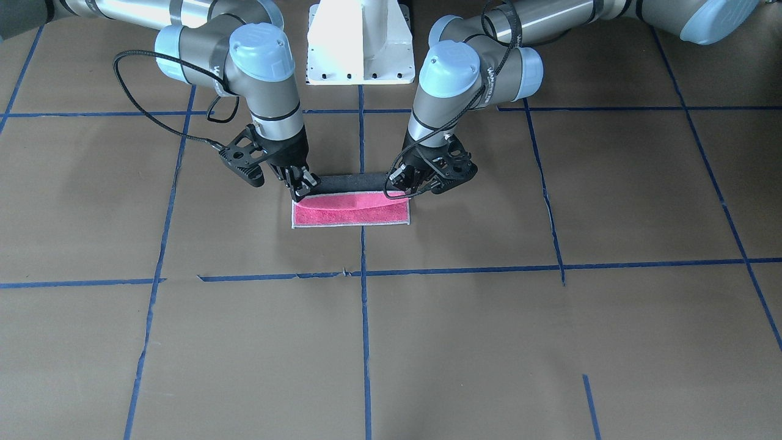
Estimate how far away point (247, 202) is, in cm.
88.6
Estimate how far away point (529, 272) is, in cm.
84.6
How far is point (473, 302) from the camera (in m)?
0.817
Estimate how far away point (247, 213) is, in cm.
87.8
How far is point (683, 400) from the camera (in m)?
0.761
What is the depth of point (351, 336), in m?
0.784
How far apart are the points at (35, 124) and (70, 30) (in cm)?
29.6
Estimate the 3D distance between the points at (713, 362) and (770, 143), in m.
0.591
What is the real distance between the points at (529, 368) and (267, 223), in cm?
58.3
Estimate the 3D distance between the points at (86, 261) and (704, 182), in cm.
131.9
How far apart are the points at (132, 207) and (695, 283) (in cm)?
116.1
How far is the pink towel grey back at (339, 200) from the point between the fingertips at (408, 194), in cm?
14.3
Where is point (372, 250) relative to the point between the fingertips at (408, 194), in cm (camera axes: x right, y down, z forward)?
-7.3, 11.5, -0.8
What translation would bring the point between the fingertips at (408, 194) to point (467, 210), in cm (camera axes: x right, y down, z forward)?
12.8, 3.2, 4.2
